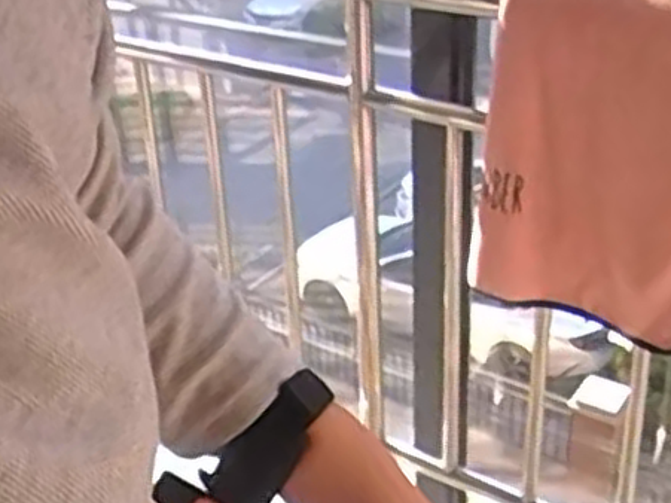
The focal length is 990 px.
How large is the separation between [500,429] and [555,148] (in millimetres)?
1001

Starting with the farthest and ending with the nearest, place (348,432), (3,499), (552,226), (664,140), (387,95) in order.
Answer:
(387,95)
(552,226)
(664,140)
(348,432)
(3,499)

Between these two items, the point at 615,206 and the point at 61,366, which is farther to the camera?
the point at 615,206

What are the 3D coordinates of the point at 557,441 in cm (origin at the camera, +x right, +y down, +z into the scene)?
(46.9, 40.1, 210.0)

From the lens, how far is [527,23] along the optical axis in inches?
43.59

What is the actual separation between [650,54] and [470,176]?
13.24 inches

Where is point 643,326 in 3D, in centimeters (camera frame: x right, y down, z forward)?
(36.6, 8.9, 117.5)

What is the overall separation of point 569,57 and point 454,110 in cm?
22.1

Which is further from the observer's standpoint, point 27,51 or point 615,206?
point 615,206

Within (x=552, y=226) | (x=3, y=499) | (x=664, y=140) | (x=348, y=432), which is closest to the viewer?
(x=3, y=499)

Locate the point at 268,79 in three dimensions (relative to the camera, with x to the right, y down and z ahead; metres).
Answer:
(-0.097, -0.250, 1.434)

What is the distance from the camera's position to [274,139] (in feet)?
4.914

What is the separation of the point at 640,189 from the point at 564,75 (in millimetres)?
153

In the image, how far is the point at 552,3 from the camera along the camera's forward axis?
3.563ft

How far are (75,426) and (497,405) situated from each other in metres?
1.825

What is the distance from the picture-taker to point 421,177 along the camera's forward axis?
1.403 meters

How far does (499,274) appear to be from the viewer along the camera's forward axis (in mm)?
1242

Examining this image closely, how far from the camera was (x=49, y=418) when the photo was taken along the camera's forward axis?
238 millimetres

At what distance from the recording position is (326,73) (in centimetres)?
138.0

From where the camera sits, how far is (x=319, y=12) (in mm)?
1330

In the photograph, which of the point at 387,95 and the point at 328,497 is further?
the point at 387,95

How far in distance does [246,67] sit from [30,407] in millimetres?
1243

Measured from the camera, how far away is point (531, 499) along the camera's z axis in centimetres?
149.5
